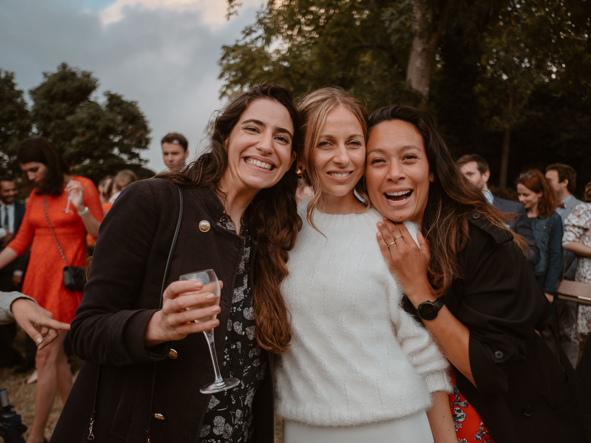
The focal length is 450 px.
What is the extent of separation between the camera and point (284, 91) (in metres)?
2.25

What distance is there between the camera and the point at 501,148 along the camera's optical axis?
72.7 ft

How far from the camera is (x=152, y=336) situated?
1566mm

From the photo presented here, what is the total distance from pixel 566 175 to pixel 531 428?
5.39m

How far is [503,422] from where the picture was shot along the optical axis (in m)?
1.99

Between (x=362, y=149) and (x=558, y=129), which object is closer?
(x=362, y=149)

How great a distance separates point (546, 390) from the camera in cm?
208

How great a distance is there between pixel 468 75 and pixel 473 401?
16206 millimetres

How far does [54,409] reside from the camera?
520cm

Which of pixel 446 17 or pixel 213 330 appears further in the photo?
pixel 446 17

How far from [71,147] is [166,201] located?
105ft

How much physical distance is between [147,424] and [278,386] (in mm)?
646

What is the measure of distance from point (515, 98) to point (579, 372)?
20.3 m

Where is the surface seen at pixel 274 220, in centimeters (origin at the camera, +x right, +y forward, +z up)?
(-10, 225, 1)

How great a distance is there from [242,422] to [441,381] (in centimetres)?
91

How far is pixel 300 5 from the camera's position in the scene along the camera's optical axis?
36.6 ft

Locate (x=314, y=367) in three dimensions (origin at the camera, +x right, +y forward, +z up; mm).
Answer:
(84, 2012, -649)

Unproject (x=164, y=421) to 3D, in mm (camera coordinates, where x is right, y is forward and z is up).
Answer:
(-497, 1742, -759)

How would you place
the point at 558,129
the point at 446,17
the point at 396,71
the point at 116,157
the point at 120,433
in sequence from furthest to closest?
the point at 116,157
the point at 558,129
the point at 396,71
the point at 446,17
the point at 120,433

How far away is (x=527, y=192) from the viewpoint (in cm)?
566

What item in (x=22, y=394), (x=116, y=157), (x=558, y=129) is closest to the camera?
(x=22, y=394)

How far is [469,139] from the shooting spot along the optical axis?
1696 cm

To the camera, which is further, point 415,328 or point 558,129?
point 558,129
